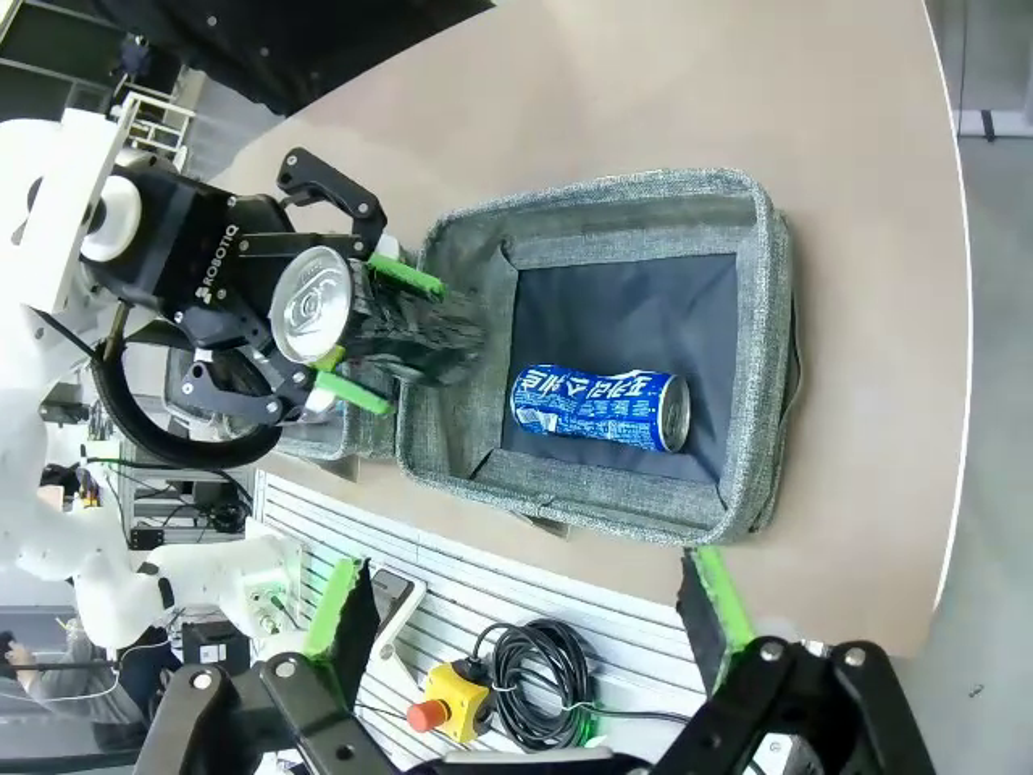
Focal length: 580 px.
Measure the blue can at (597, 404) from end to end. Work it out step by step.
Actual span ≈ 13.5 cm
Opposite edges: (510, 395), (690, 415)
Span in pixels = √((690 − 510)² + (415 − 395)²) = 181 px
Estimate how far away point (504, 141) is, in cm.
54.7
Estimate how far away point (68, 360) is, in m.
0.25
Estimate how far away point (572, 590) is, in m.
0.61
